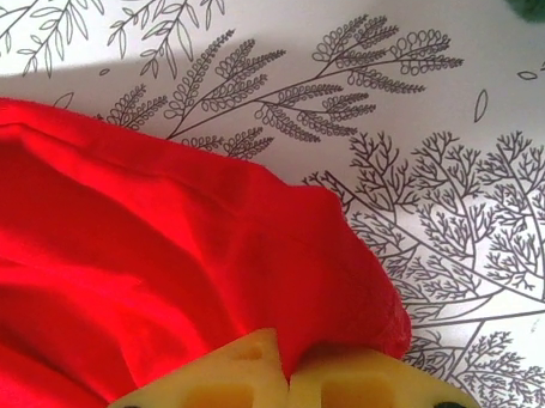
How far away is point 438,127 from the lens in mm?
109

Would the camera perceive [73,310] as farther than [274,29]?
Yes

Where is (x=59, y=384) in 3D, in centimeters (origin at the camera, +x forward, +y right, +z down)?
(14.0, -6.2, 5.2)

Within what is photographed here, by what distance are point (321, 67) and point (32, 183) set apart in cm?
8.4

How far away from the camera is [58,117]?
125mm

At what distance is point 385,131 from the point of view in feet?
0.369

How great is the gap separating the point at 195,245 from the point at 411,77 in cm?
6.7

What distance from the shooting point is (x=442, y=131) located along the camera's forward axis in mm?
109

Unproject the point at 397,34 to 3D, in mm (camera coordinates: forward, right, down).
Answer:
(106, 29, -40)

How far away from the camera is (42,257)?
0.126 meters

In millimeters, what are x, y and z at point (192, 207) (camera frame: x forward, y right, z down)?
(116, -20, 1)

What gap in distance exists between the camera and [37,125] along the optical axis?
0.126m

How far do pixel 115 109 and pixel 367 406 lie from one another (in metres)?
0.097

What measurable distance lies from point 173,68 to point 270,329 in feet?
0.233

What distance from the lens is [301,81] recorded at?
0.114 m

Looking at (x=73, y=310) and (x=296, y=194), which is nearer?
(x=296, y=194)

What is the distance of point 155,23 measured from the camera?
118 millimetres

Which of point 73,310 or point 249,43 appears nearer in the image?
point 249,43

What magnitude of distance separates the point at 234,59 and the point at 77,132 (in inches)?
1.82

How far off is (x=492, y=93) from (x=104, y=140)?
0.097 meters

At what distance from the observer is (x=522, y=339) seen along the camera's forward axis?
11.8 centimetres
